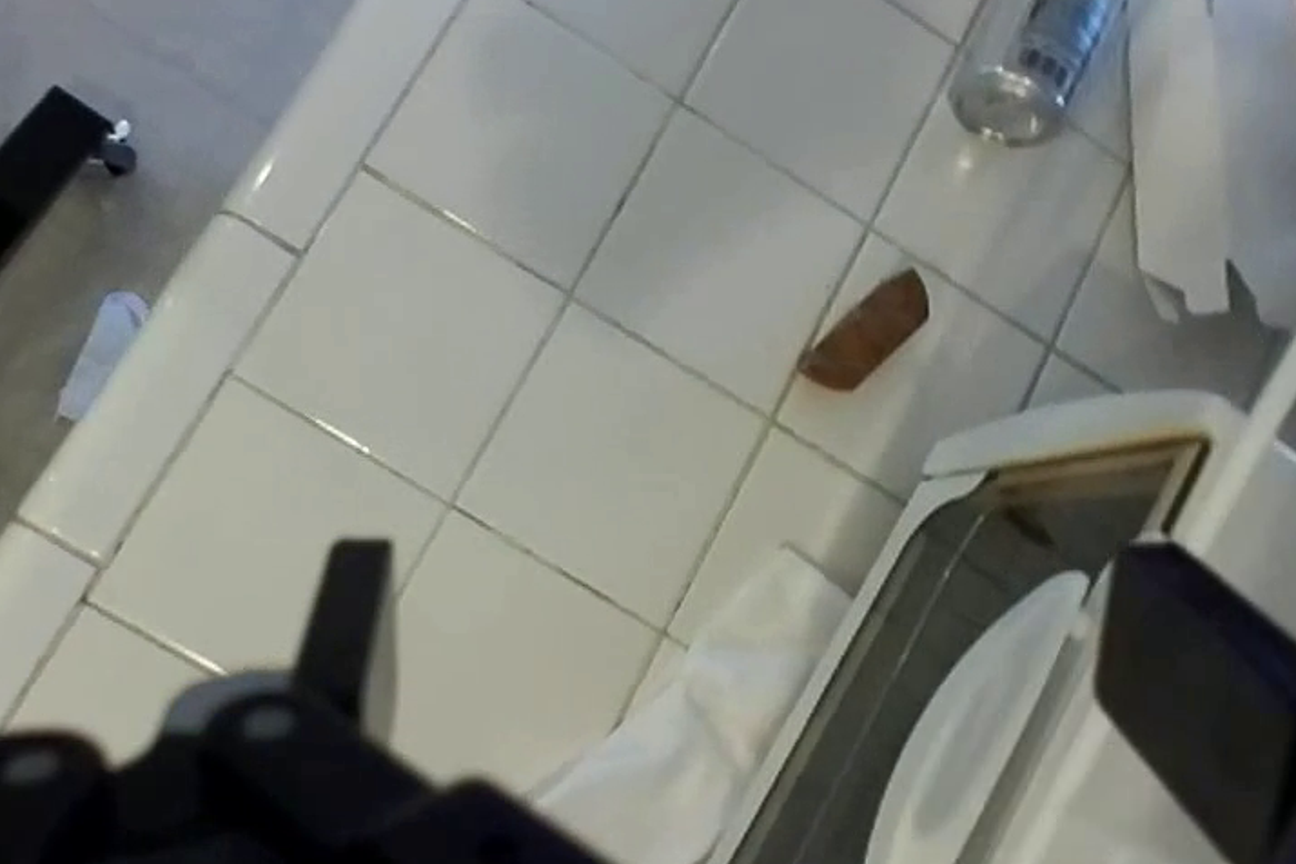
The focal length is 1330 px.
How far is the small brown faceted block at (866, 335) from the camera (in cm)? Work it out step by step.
True span ≈ 6.8 cm
Edges: (817, 382), (923, 283)
Span in the image = √((923 − 817)² + (382 − 283)²) = 145 px
Distance = focal length × true span / span in the image = 1330 × 6.8 / 145 = 62.4 cm
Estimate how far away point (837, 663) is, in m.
0.574
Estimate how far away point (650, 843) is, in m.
0.567
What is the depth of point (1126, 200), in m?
0.679
